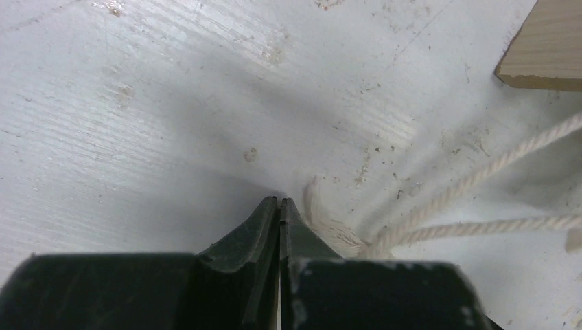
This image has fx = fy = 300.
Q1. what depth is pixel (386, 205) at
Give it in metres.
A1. Approximately 0.172 metres.

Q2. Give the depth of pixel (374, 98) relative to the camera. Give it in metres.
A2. Maybe 0.149 metres.

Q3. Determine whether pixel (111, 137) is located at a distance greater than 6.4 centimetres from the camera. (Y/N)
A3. Y.

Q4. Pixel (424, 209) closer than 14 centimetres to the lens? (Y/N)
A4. N.

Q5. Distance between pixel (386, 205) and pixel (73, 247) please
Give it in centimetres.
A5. roughly 15.9 centimetres

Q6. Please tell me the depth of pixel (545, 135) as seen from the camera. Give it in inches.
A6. 7.2 inches.

